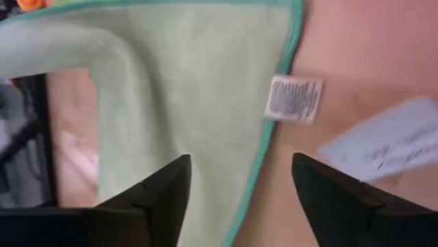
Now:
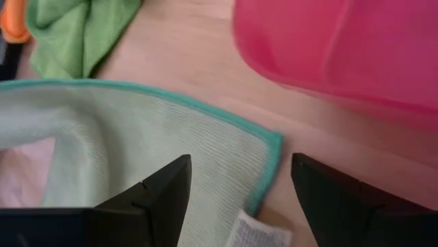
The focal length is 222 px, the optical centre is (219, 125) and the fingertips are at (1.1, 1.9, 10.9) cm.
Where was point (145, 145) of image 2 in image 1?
[175, 57]
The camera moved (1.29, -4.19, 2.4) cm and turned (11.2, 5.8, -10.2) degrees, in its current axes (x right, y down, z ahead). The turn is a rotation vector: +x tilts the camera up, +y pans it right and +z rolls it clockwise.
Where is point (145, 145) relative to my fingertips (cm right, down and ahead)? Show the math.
Match in image 1: (175, 57)
Lens distortion: small
Without the rotation = (175, 57) rotated by (-11.2, -5.8, 10.2) degrees = (162, 93)
Parallax in y = 93 − 145 = -52 px
Pixels from centre = 93 − 125 = -32 px
Depth = (focal length × move down − pixels from centre × move ahead) / parallax = (222 × (-4.19) − (-32) × 2.4) / (-52) = (-930.18 − (-76.8)) / (-52) = -853.38 / (-52) = 16.4 cm
Right of the camera = (x − centre x) × depth / focal length = (145 − 219) × 16.4 / 222 = -5.5 cm
Down from the camera = (y − centre y) × depth / focal length = (145 − 125) × 16.4 / 222 = 1.5 cm
From the fingertips = (right, down, depth) − fingertips = (-5.5, 1.5, 16.4) − (1.1, 1.9, 10.9) = (-6.6, -0.4, 5.5) cm
Between the fingers? no
